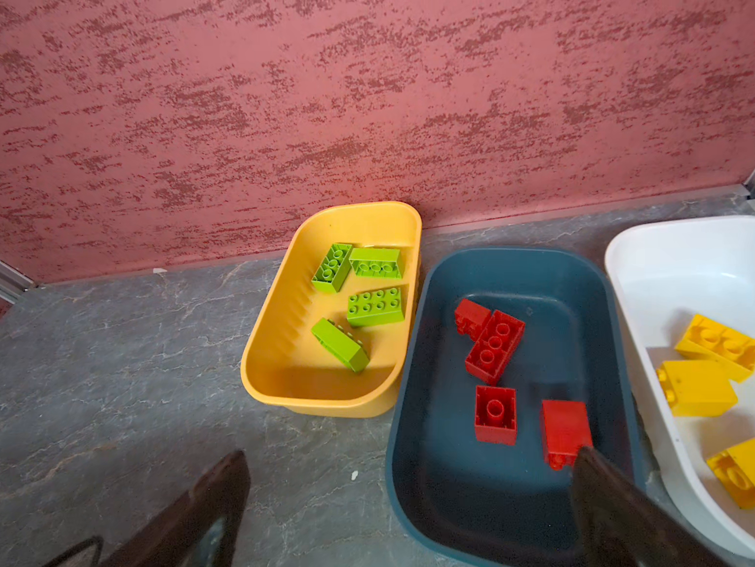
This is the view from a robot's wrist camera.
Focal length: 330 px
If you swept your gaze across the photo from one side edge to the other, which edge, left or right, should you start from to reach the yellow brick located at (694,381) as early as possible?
right
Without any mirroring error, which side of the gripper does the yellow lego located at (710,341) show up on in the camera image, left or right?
right
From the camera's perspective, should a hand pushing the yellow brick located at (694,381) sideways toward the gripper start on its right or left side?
right
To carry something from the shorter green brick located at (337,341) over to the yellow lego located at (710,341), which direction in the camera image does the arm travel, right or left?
right
